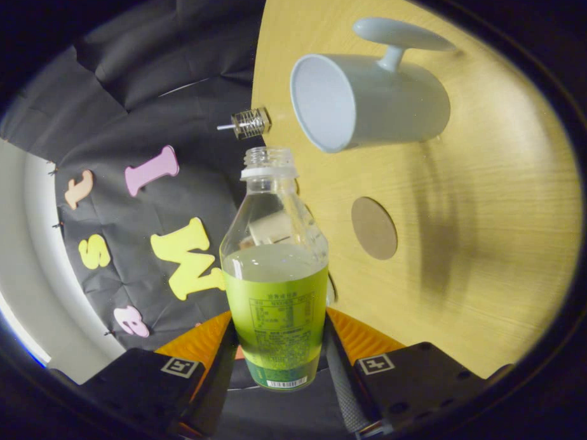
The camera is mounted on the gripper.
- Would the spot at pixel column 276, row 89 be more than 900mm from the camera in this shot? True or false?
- False
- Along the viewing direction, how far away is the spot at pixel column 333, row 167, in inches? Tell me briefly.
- In camera coordinates, the spot at pixel column 333, row 167 has a depth of 13.5in.
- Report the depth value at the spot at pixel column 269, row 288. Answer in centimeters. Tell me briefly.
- The spot at pixel column 269, row 288 has a depth from the camera of 9.4cm.
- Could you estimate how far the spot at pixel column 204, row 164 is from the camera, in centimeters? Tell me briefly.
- The depth of the spot at pixel column 204, row 164 is 74.7cm.
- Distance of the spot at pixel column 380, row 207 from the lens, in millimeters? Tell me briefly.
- The depth of the spot at pixel column 380, row 207 is 261mm.
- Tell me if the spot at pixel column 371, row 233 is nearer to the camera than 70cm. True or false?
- True
